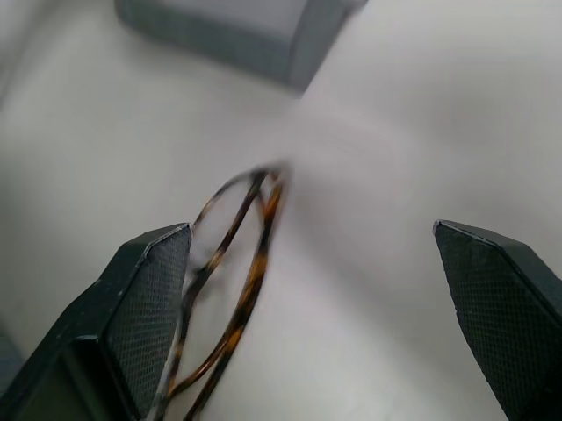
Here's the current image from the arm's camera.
Between the spot at pixel 166,327 and the spot at pixel 284,241, the nearer to the camera turns out to be the spot at pixel 166,327.
From the look of it, the spot at pixel 220,288 is 6.8 in from the camera.
In the real scene, the spot at pixel 284,241 and the spot at pixel 341,210 are separated by 1.2 in, point to point.
The estimated depth of the spot at pixel 129,329 from the camera is 2.5 in.
Of the spot at pixel 211,197 and the spot at pixel 341,210, the more remote from the camera is the spot at pixel 211,197.
